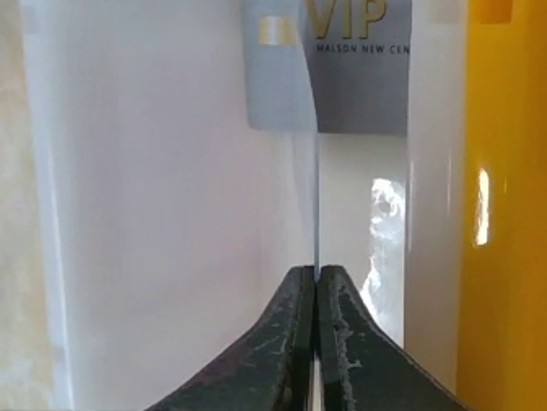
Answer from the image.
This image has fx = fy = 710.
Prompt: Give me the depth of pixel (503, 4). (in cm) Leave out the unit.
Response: 10.0

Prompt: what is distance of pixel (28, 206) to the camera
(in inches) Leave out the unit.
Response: 13.7

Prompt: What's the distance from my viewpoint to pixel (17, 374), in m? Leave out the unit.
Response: 0.387

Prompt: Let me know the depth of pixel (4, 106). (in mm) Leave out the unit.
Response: 345

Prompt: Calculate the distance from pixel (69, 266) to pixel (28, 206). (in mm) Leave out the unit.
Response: 170

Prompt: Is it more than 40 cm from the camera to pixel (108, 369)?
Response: No.

